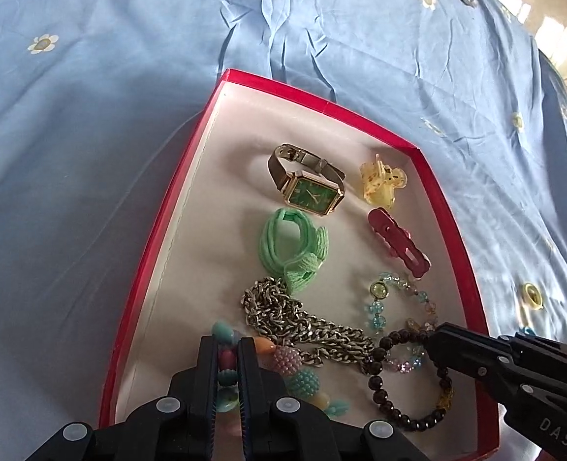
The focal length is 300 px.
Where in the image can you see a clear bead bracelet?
[388, 300]

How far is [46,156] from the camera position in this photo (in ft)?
0.55

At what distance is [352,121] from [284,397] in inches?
10.39

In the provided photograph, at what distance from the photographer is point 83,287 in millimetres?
116

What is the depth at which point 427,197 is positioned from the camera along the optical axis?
264mm

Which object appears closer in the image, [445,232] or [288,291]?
[288,291]

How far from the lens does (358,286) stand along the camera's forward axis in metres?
0.17

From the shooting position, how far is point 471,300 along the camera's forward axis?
0.19m

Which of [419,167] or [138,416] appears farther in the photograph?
[419,167]

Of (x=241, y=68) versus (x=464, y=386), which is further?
(x=241, y=68)

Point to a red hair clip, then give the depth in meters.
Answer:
[400,241], 0.202 meters

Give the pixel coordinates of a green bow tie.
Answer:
(292, 251)

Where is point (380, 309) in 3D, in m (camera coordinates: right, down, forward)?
(0.058, 0.044, 0.168)

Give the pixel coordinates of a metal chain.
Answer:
(304,325)

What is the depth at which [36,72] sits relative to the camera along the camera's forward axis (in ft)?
0.74

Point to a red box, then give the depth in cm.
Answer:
(161, 221), 11.9 cm

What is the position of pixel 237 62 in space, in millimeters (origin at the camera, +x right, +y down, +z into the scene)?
(-48, -217, 343)

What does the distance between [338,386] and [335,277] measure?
0.06 meters

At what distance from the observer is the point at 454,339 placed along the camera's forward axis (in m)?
0.14

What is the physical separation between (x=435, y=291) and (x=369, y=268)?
0.06 m

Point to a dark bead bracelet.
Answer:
[402, 399]

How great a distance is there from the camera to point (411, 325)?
170mm

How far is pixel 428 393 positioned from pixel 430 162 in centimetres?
27.2
